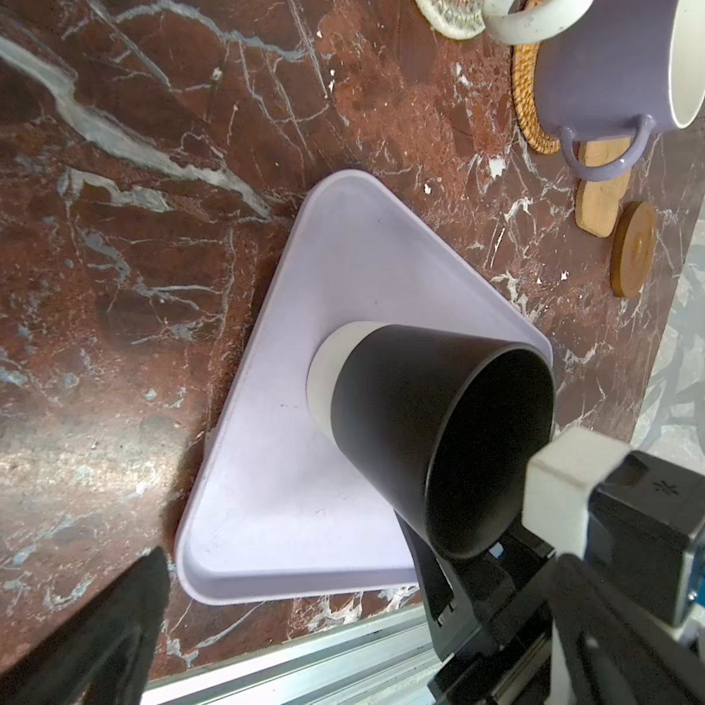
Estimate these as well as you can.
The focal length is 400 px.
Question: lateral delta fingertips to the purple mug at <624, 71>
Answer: Right by 6.7 inches

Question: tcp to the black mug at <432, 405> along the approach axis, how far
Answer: 2.5 inches

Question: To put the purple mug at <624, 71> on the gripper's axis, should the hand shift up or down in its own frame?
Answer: Up

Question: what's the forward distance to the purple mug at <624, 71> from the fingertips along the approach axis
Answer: 9.2 inches

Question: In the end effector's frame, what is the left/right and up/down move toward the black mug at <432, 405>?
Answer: Right by 1.2 inches, up by 0.1 inches

